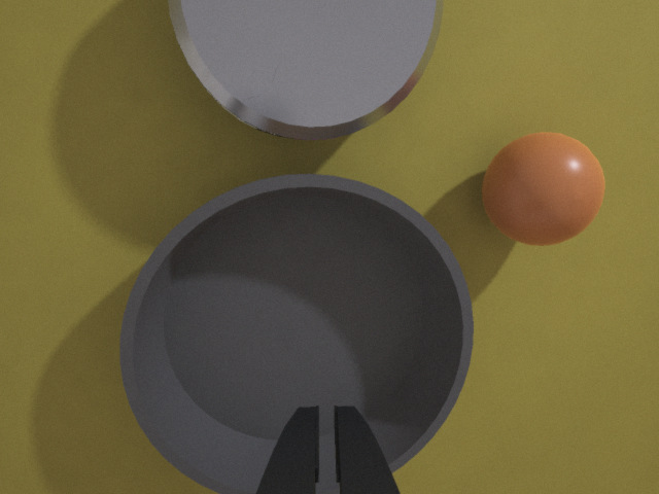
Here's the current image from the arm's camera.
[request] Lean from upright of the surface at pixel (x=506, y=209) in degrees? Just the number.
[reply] 24
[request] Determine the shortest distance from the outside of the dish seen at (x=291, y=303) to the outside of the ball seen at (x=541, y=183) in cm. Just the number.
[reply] 2.2
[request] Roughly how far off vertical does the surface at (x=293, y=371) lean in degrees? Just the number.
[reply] 90
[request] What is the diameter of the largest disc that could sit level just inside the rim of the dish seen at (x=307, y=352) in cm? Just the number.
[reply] 11.9
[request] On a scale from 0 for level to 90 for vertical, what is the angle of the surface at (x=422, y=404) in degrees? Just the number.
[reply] 79
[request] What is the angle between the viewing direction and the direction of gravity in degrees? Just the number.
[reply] 16
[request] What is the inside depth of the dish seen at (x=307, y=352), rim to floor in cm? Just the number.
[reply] 2.7
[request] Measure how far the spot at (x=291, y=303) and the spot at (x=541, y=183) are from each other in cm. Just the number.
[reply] 10.3
